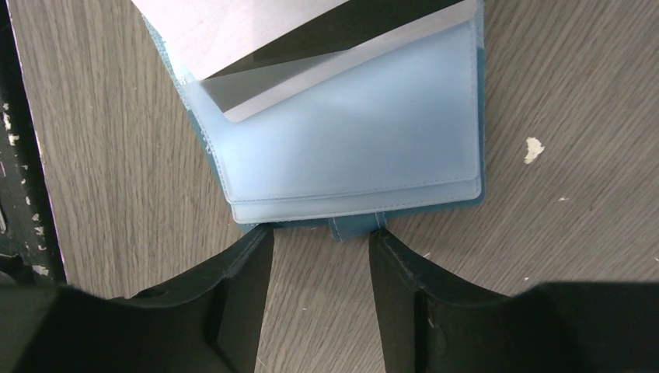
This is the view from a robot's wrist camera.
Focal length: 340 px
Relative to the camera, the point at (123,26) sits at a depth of 11 centimetres.
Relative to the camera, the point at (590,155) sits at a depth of 12 centimetres.
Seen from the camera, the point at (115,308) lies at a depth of 4 centimetres.
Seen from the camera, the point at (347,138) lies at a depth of 11 centimetres.
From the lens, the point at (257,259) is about 11 centimetres away.
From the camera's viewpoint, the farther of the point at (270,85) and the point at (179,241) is the point at (179,241).
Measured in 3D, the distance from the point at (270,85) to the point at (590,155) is 12 centimetres.
